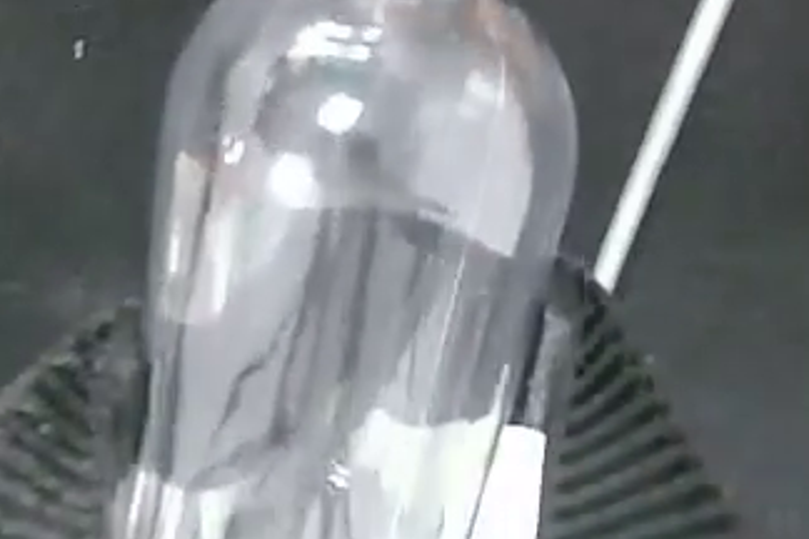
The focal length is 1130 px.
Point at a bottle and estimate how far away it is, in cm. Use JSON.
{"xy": [365, 160], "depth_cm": 10.7}
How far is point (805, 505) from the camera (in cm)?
22.5
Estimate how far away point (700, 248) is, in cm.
21.1
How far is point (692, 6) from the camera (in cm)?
19.9
